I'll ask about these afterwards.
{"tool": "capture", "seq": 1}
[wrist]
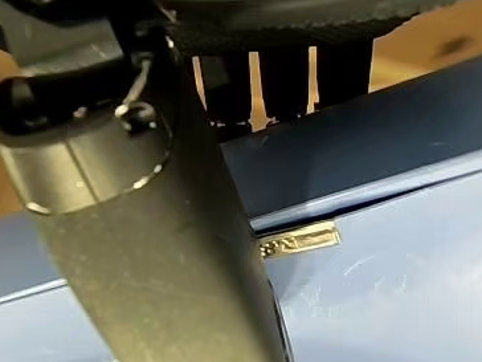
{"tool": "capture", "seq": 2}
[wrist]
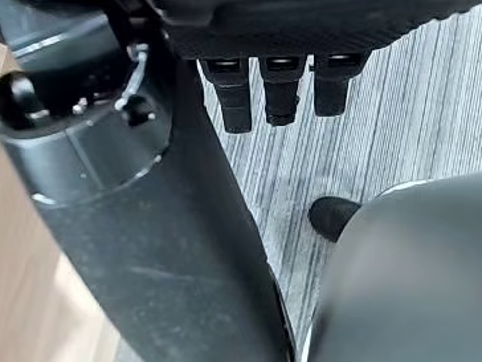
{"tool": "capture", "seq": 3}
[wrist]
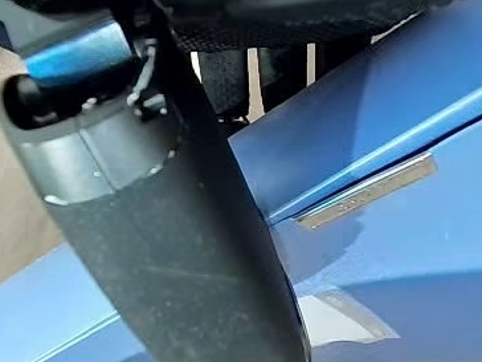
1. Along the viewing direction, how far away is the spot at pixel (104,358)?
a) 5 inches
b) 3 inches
a
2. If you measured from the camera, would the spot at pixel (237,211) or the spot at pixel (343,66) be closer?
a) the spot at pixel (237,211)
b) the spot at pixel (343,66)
a
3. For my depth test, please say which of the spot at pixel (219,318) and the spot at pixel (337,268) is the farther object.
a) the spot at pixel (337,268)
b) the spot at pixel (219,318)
a
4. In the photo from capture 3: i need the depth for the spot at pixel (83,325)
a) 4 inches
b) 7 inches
a
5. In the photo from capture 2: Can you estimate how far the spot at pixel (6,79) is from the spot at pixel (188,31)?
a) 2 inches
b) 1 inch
b
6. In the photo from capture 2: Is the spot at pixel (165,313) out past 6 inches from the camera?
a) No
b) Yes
a
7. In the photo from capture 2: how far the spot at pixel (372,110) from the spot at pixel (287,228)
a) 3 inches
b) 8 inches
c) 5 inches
b
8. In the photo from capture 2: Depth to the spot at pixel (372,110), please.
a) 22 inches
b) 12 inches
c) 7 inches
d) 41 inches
a
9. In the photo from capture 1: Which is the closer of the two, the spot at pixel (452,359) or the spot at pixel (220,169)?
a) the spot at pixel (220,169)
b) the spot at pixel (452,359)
a
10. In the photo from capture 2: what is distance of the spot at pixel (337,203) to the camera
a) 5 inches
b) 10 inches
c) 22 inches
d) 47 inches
c
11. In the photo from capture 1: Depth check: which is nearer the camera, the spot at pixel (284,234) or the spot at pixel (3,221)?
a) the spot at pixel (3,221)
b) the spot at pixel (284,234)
b
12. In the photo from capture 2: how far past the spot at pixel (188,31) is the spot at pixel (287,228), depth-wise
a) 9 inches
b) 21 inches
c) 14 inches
b
